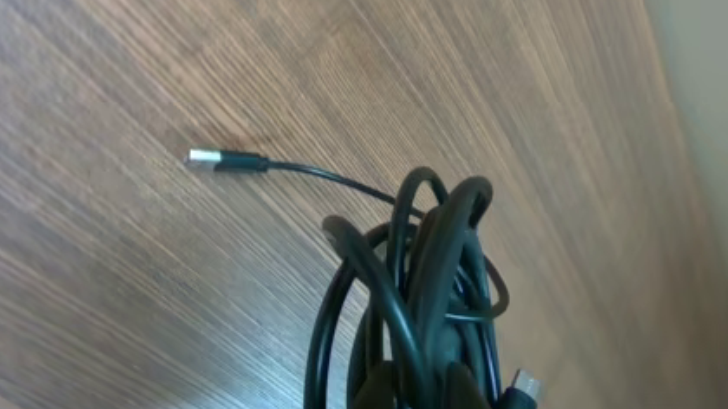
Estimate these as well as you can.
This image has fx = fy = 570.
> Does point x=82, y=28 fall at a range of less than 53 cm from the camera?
yes
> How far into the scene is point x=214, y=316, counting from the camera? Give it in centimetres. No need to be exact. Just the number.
26
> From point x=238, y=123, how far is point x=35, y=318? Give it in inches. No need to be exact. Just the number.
4
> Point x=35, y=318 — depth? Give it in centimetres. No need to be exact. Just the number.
22
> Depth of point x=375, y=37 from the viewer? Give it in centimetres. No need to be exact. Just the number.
30
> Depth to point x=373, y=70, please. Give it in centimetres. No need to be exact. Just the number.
30
